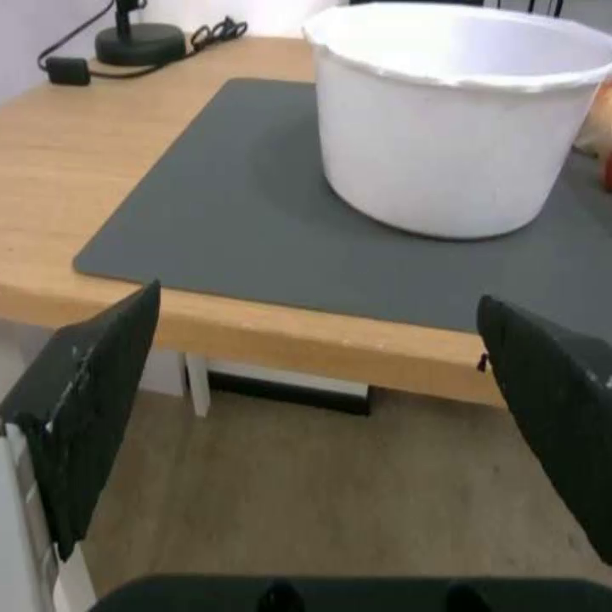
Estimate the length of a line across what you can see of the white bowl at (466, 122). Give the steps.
True size ≈ 18.2 cm
Edges: (317, 109), (577, 132)
Size in pixels = √((577 - 317)² + (132 - 109)²) = 261 px
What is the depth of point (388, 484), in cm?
105.8
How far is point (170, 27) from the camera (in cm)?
71.0
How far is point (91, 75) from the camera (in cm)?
59.0
